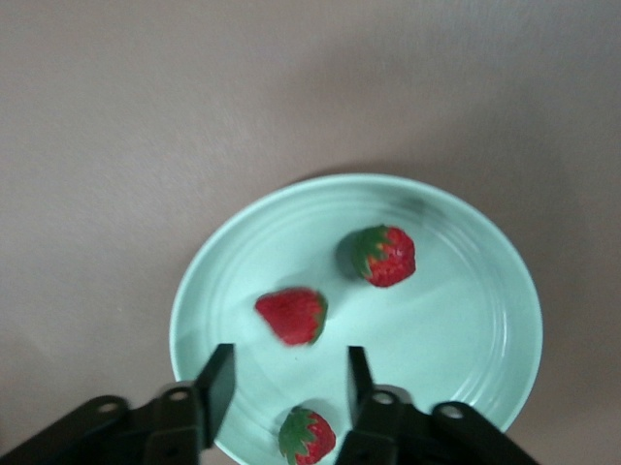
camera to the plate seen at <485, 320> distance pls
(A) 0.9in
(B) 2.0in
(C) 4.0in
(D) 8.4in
D
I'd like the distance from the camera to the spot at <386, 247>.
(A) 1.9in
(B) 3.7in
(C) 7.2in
C
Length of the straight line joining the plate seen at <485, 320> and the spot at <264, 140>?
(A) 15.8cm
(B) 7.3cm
A
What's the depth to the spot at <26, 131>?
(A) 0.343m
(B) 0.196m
B
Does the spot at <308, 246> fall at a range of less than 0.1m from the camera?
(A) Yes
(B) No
B
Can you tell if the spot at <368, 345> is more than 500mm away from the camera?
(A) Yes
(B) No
B
